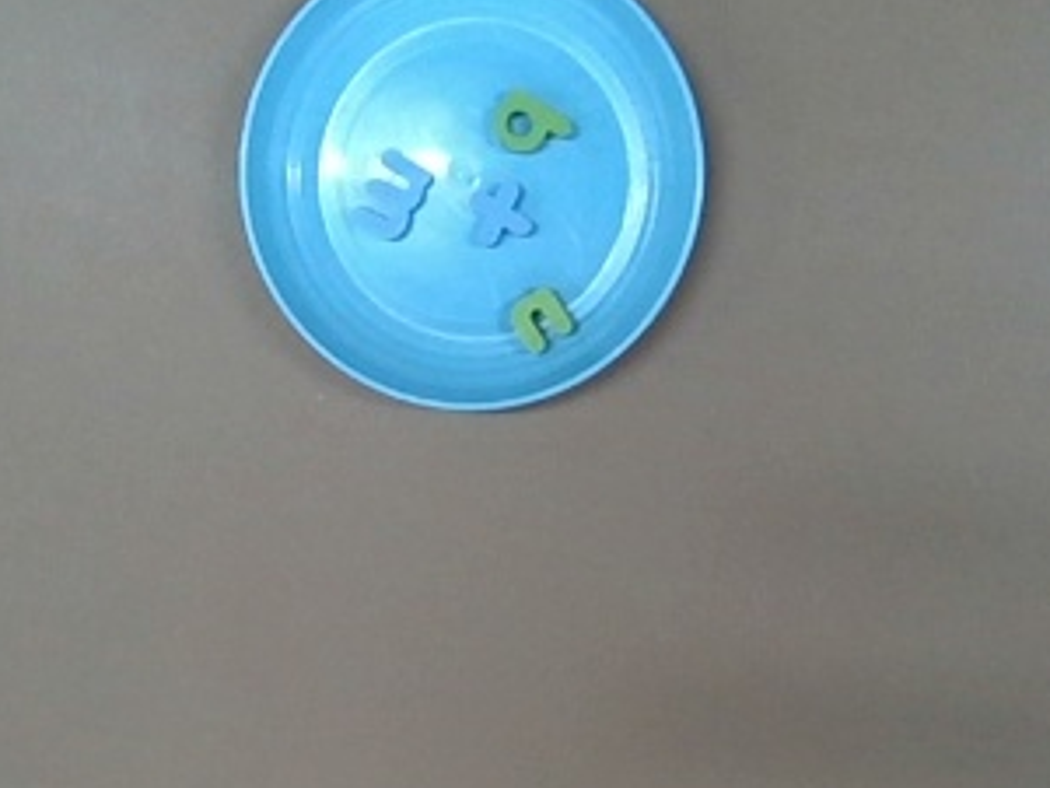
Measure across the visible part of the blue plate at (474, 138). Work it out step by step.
Physical size ≈ 19.8 cm
Edges: (243, 171), (701, 171)
Size in the image = 701 - 243 = 458 px
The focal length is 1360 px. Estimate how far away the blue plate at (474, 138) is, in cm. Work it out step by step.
Depth = focal length · physical size / size in the image = 1360 · 19.8 / 458 = 58.8 cm
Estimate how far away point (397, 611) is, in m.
0.642
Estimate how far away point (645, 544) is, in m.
0.631
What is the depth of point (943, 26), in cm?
58.3
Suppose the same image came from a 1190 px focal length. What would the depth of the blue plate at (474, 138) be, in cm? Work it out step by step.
Depth = focal length · physical size / size in the image = 1190 · 19.8 / 458 = 51.4 cm
